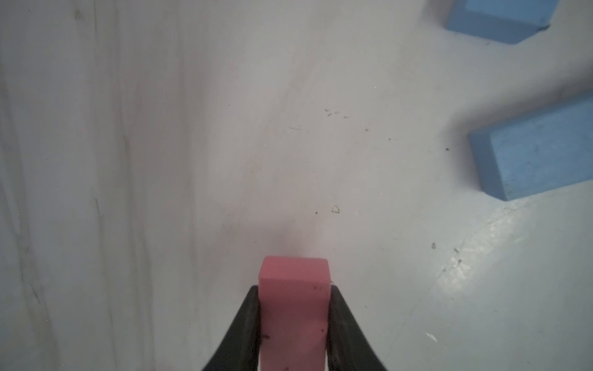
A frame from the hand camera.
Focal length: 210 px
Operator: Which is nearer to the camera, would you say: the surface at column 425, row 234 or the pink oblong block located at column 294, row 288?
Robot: That would be the pink oblong block located at column 294, row 288.
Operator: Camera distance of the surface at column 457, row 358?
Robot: That's 11.4 centimetres.
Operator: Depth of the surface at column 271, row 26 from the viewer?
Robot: Its depth is about 10.8 centimetres.
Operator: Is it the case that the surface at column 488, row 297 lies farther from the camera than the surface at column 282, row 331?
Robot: Yes.
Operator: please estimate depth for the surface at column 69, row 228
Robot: 17.1 centimetres from the camera.
